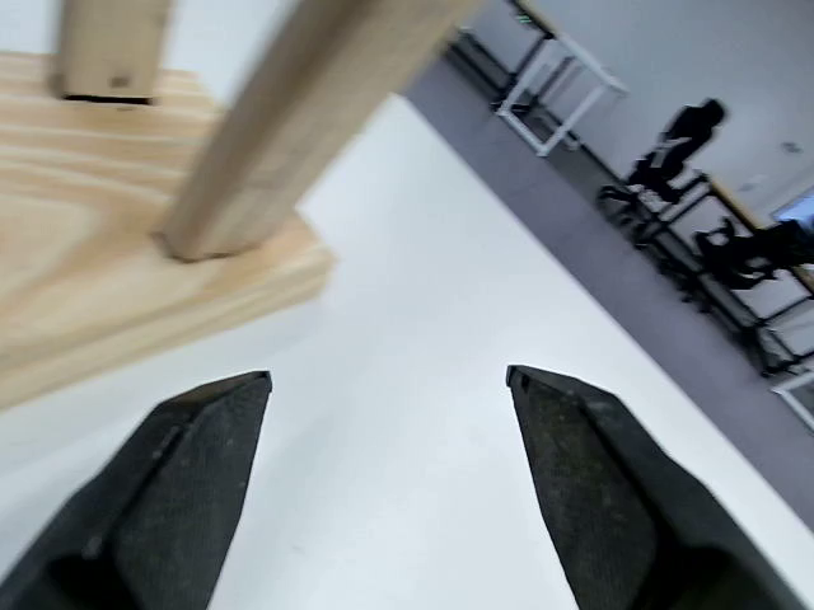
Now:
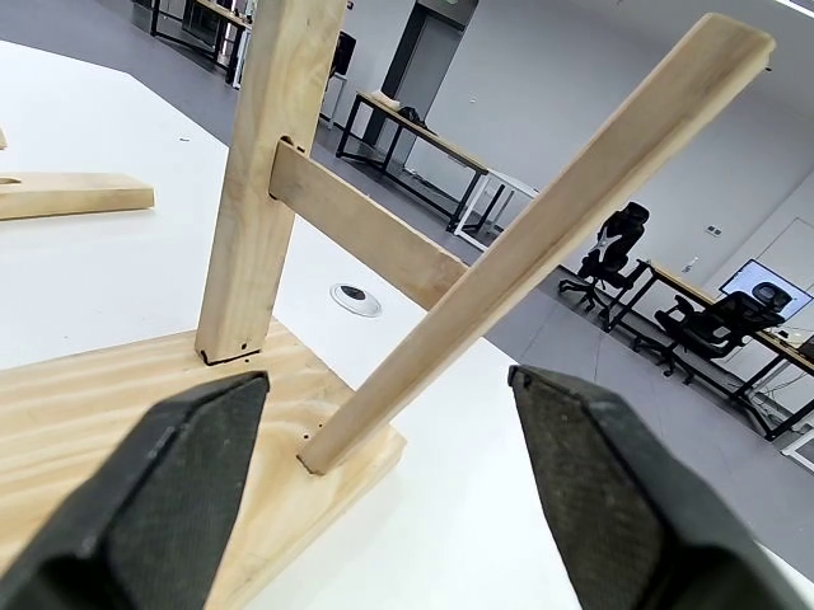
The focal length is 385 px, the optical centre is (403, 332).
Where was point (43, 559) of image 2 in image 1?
on the gripper
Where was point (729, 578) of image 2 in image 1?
on the gripper
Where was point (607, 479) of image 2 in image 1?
on the gripper
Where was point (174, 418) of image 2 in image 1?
on the gripper
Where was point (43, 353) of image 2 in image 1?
out of view
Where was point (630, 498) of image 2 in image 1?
on the gripper
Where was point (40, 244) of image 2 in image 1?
out of view
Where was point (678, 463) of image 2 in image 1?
on the gripper
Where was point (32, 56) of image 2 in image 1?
out of view
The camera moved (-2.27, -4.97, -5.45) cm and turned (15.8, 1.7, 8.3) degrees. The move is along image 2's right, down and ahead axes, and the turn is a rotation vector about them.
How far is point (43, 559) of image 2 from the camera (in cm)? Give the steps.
Match in image 1: it moves with the camera, so can't triangulate
Estimated depth ≈ 4.4 cm
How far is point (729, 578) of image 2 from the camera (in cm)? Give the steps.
Match in image 1: it moves with the camera, so can't triangulate
Estimated depth ≈ 4.8 cm
